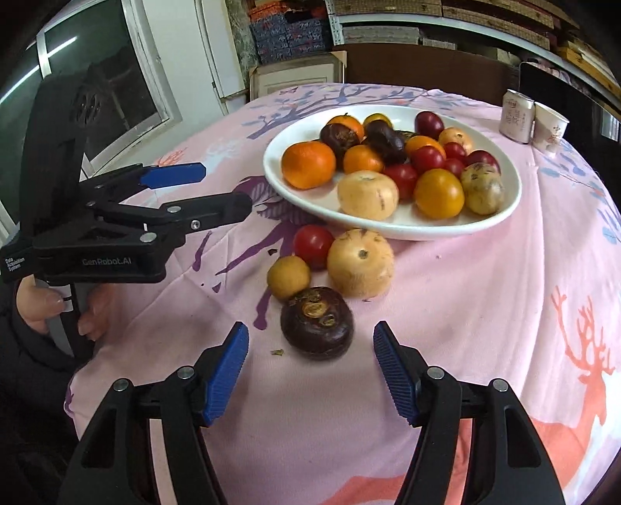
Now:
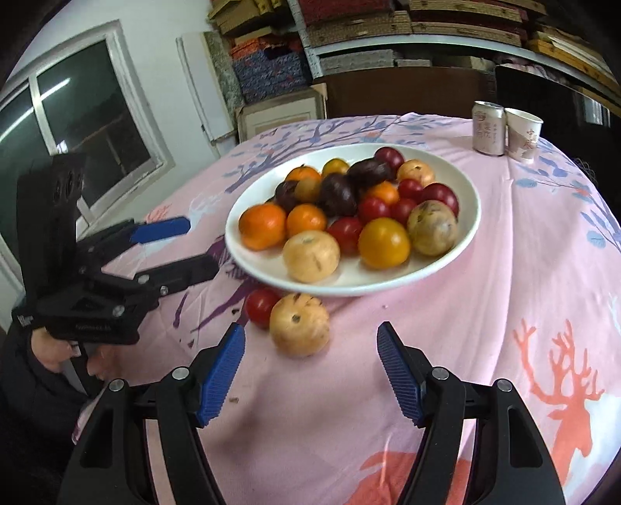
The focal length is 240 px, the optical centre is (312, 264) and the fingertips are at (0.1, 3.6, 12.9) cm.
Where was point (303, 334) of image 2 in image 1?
[372, 270]
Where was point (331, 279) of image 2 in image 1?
[388, 222]
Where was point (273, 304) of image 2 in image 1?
[330, 240]
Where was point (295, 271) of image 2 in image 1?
[355, 208]
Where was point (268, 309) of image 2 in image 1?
[324, 245]
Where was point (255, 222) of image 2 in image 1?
[304, 157]
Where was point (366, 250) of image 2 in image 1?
[423, 196]
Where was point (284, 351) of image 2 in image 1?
[348, 289]
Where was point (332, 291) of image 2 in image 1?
[399, 229]
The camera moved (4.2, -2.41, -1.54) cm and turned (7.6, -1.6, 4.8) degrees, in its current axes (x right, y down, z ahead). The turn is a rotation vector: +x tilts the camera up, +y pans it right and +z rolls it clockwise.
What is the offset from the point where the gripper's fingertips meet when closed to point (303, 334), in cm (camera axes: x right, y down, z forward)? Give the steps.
Match in image 1: (372, 270)
Lens distortion: small
With the camera's turn undone = (372, 270) rotated by (-7.6, 1.6, -4.8) degrees = (382, 297)
Disparity in x = 382 - 303 = 79 px
Pixels from centre = 382 - 312 = 70 px
Depth = (focal length · move right - pixels from centre · move ahead) / disparity = (240 · 4.2 - 70 · (-1.54)) / 79 = (1008 - (-107.8)) / 79 = 1115.8 / 79 = 14.1 cm
Right of the camera = (x - centre x) · depth / focal length = (303 - 312) · 14.1 / 240 = -0.5 cm
Down from the camera = (y - centre y) · depth / focal length = (334 - 264) · 14.1 / 240 = 4.1 cm
From the fingertips = (right, down, depth) - fingertips = (-0.5, 4.1, 14.1) - (0.1, 3.6, 12.9) = (-0.6, 0.5, 1.2) cm
Between the fingers? maybe
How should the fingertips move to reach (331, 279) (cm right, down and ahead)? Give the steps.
Match in image 1: (388, 222)
Lens distortion: small
With the camera's turn undone = (388, 222) rotated by (-7.6, 1.6, -4.8) degrees = (392, 248)
Disparity in x = 392 - 331 = 61 px
Pixels from centre = 392 - 312 = 80 px
Depth = (focal length · move right - pixels from centre · move ahead) / disparity = (240 · 4.2 - 80 · (-1.54)) / 61 = (1008 - (-123.2)) / 61 = 1131.2 / 61 = 18.5 cm
Right of the camera = (x - centre x) · depth / focal length = (331 - 312) · 18.5 / 240 = 1.5 cm
Down from the camera = (y - centre y) · depth / focal length = (279 - 264) · 18.5 / 240 = 1.2 cm
From the fingertips = (right, down, depth) - fingertips = (1.5, 1.2, 18.5) - (0.1, 3.6, 12.9) = (1.4, -2.4, 5.6) cm
Between the fingers? no
